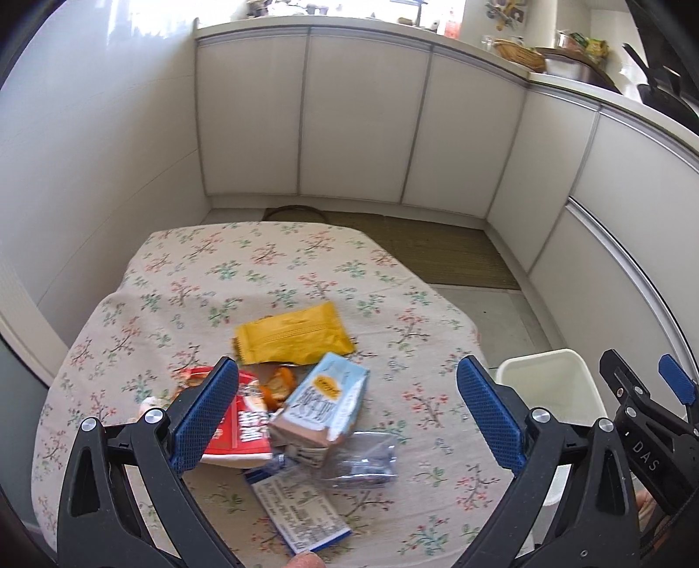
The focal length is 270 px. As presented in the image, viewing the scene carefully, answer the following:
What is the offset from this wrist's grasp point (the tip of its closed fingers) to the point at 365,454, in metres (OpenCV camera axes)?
(0.014, 0.107, 0.065)

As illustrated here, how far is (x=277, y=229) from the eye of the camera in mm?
471

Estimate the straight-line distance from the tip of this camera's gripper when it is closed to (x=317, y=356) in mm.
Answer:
173

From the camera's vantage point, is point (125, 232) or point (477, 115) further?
point (477, 115)

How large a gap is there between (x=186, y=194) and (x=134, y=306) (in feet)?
2.20

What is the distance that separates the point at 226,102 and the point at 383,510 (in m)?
1.09

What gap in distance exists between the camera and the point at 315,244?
0.46m

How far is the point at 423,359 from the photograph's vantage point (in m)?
0.32

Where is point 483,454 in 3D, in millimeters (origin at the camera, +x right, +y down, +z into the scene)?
(149, 186, 228)

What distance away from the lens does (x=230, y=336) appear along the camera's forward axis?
0.31 meters

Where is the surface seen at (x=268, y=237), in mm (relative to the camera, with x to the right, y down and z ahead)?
(-141, -84, 449)

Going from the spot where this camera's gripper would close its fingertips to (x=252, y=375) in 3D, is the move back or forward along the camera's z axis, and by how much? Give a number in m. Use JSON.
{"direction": "forward", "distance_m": 0.088}

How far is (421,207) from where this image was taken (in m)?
1.03

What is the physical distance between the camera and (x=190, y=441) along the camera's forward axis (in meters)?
0.06

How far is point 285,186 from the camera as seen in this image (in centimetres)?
95.9

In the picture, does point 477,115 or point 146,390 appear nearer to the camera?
point 146,390

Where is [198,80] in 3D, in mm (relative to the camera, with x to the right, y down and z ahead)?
(-524, -715, 619)

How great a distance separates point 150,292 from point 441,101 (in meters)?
0.97

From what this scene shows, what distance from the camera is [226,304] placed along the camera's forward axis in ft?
1.09

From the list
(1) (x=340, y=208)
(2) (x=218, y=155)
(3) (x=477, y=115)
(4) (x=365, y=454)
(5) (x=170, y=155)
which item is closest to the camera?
(4) (x=365, y=454)

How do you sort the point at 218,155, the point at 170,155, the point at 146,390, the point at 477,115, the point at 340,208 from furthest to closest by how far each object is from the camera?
the point at 340,208 → the point at 218,155 → the point at 477,115 → the point at 170,155 → the point at 146,390

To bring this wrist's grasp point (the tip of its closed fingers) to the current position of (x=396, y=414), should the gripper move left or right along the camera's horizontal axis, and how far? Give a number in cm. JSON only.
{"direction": "right", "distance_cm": 5.2}

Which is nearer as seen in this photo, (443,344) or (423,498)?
(423,498)

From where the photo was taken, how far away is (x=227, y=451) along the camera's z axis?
0.15 m

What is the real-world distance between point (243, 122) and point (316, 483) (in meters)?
1.00

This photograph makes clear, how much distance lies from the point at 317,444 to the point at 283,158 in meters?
0.93

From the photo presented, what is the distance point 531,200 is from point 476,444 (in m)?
0.85
